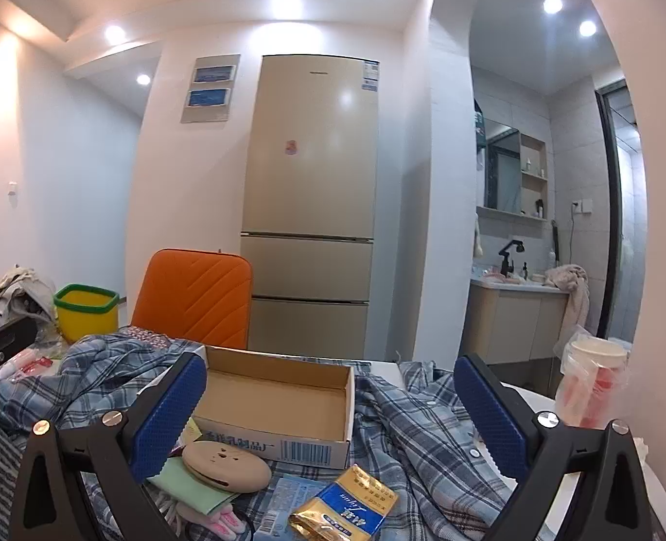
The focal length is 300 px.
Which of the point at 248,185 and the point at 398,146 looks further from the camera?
the point at 398,146

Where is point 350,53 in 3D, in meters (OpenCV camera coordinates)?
(0.117, -1.383, 1.539)

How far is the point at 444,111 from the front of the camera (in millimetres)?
1189

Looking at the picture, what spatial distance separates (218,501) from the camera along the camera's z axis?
16.2 cm

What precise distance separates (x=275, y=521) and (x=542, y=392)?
2244 millimetres

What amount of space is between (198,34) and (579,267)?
292.6 cm

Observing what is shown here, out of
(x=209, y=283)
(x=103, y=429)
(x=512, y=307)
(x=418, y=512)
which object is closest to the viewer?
(x=103, y=429)

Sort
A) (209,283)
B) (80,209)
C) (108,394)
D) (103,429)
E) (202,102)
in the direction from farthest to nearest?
1. (80,209)
2. (202,102)
3. (209,283)
4. (108,394)
5. (103,429)

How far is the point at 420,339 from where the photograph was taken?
50.64 inches

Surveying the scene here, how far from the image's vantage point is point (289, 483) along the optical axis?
20.2 centimetres

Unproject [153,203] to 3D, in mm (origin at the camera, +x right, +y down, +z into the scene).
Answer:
(-1102, -407, 1563)

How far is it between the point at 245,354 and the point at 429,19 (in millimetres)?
1719

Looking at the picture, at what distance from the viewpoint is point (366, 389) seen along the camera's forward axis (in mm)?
401

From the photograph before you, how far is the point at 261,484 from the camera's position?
0.642 feet

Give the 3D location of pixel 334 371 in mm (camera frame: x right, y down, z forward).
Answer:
(3, 150, 426)

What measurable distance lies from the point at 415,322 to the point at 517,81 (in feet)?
6.48

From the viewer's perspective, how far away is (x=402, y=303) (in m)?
1.51

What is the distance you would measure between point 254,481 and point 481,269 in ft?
5.94

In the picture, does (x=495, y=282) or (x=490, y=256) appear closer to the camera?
(x=495, y=282)

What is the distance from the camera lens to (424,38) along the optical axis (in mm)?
1173

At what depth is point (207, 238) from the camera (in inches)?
63.36

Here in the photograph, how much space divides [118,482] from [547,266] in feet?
7.41

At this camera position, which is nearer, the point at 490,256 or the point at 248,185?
the point at 248,185
